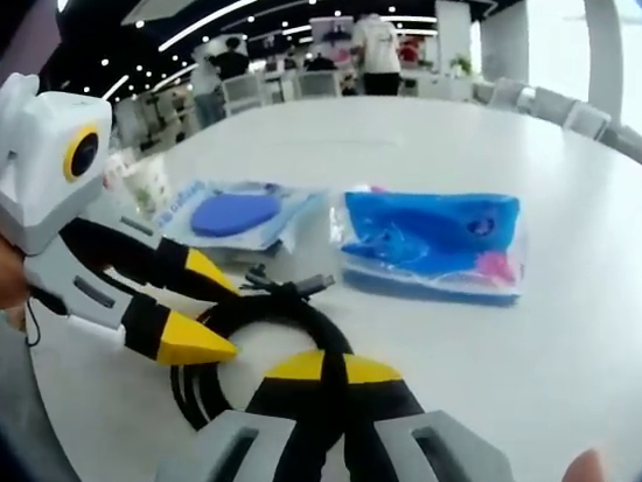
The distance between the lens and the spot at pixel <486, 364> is 10.3 centimeters.
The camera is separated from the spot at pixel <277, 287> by 15.2 centimeters.
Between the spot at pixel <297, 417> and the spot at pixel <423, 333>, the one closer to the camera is the spot at pixel <297, 417>.
